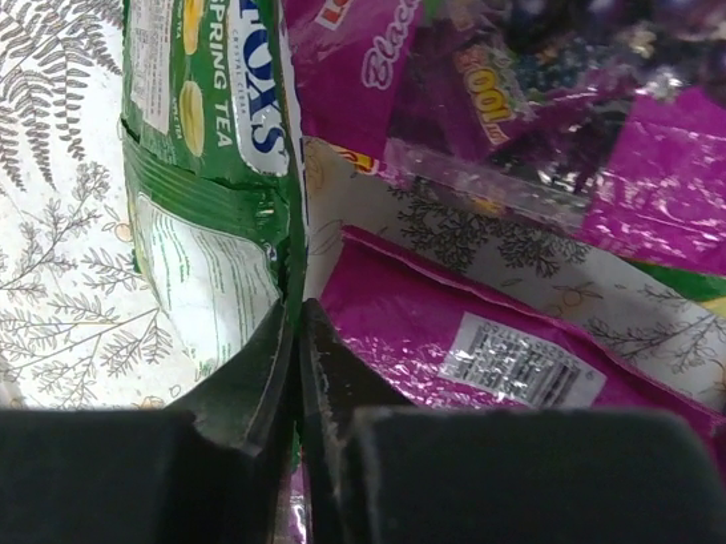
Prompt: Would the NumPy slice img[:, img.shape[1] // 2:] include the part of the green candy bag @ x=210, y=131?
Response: no

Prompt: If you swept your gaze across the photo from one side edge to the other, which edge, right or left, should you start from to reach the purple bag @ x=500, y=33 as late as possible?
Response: left

